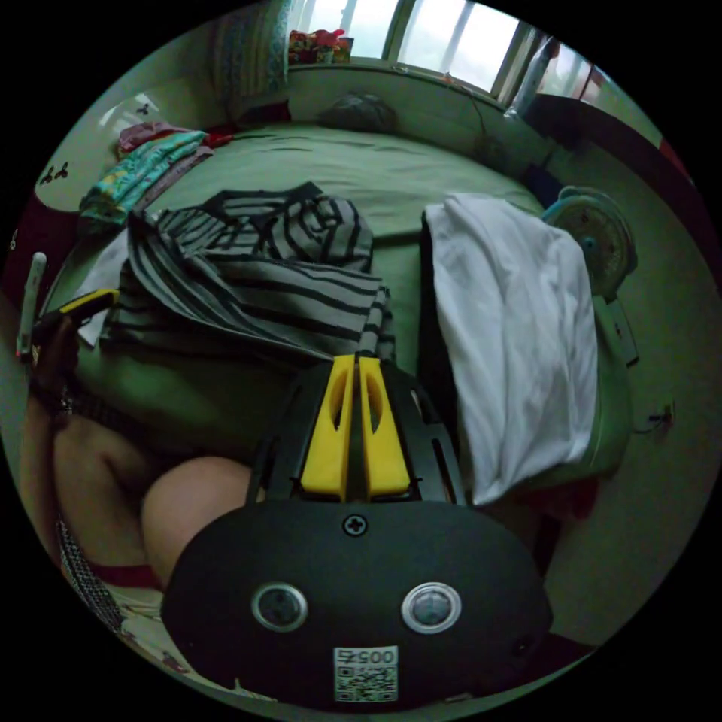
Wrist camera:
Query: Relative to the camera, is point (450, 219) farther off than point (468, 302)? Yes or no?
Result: yes
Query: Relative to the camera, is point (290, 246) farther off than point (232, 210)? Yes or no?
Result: no
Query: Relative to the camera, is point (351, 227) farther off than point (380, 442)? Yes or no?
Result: yes
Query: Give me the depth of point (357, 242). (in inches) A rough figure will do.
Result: 10 inches
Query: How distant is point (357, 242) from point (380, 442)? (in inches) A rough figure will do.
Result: 11 inches
